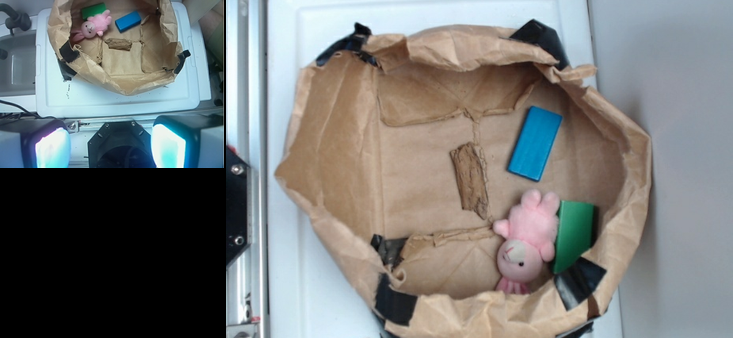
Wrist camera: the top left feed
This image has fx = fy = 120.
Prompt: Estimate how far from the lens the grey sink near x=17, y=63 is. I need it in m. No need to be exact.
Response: 0.32 metres

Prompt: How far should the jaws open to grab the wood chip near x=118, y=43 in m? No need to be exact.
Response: 0.03 metres

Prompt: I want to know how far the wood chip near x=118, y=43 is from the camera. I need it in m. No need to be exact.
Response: 0.29 metres

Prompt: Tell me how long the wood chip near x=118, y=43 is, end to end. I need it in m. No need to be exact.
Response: 0.07 metres

